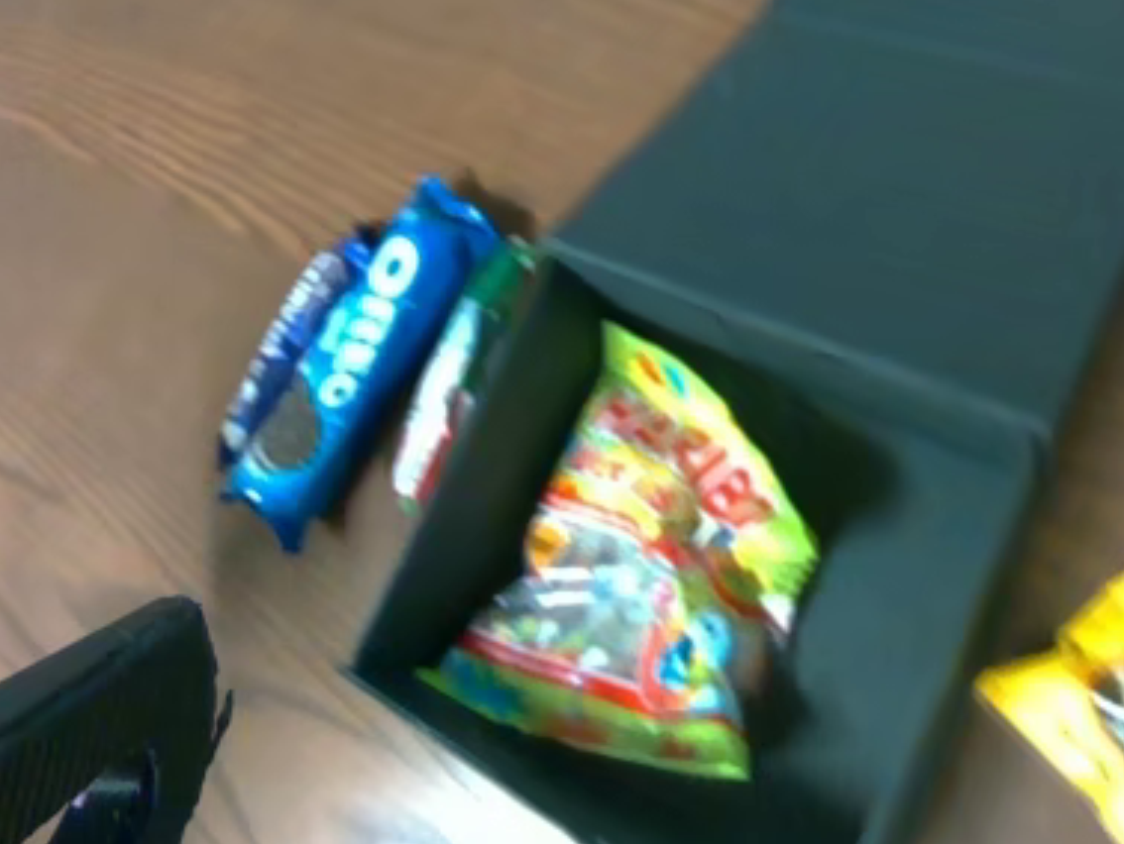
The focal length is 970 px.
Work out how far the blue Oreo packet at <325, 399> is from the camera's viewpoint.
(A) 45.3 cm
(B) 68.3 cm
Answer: A
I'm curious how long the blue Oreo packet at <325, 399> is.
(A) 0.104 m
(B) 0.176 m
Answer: B
